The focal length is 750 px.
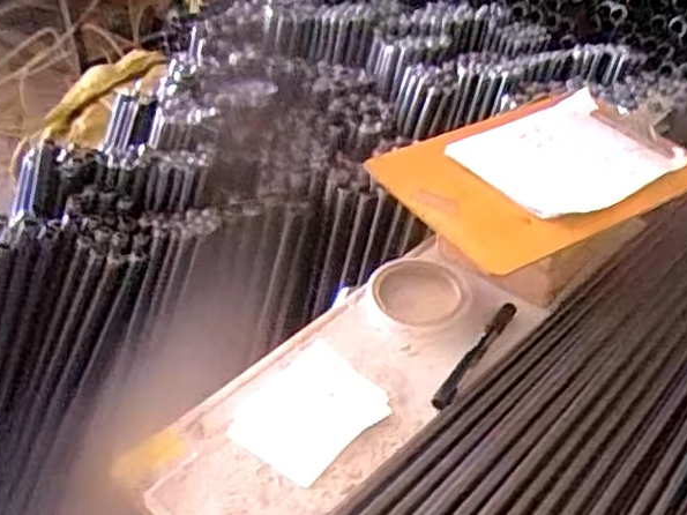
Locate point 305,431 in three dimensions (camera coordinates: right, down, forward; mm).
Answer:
(-30, 138, 597)

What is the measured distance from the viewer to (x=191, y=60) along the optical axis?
1.247 metres

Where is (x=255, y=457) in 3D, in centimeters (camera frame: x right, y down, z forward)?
(-6.8, 15.5, 58.2)

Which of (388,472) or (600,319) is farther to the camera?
(600,319)

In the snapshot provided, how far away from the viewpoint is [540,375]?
0.632 meters

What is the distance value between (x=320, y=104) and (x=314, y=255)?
252mm

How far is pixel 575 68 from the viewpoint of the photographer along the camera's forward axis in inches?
40.06

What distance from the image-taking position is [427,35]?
1.093 m

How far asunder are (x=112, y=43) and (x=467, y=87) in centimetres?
150.7

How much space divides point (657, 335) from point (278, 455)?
0.356m

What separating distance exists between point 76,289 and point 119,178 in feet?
0.483

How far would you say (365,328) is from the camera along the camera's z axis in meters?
0.681

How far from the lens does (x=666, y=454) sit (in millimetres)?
564

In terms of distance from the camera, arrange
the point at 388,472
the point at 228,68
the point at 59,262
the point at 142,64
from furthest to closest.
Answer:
1. the point at 142,64
2. the point at 228,68
3. the point at 59,262
4. the point at 388,472

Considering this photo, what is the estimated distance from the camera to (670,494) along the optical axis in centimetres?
53.8

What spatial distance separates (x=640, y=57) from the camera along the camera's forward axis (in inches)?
39.01

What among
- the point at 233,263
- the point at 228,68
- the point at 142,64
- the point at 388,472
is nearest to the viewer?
the point at 388,472

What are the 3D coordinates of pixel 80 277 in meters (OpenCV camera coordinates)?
(-0.306, 0.024, 0.882)

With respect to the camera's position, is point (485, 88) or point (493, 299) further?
point (485, 88)

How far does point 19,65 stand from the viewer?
2.441 metres

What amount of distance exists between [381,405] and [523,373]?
5.00 inches

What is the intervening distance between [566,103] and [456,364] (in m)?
0.315

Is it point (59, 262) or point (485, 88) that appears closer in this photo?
point (59, 262)
